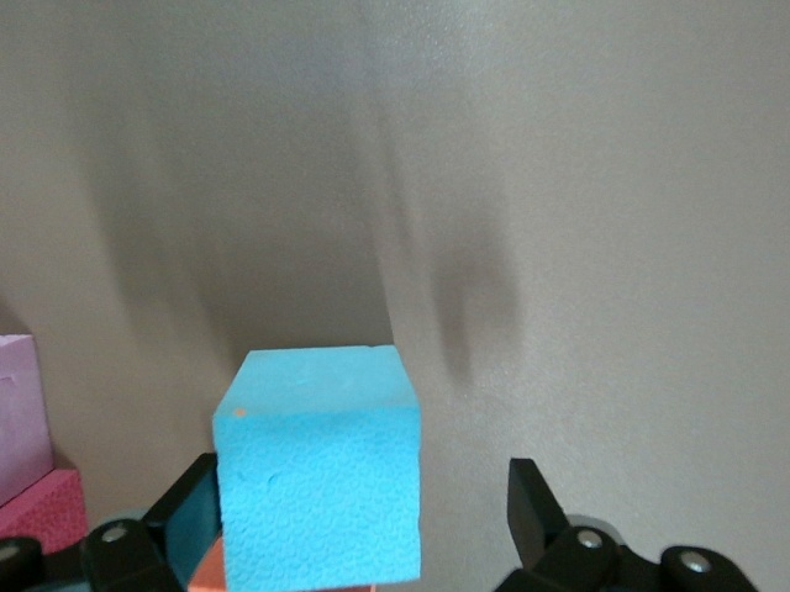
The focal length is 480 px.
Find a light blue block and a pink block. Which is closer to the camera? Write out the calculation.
Light blue block: pixel (316, 426), depth ≈ 12.8 cm
Pink block: pixel (26, 447), depth ≈ 20.2 cm
Compare the depths: 12.8 < 20.2
Answer: light blue block
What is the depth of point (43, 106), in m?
0.186
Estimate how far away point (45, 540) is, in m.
0.200
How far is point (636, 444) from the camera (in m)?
0.200
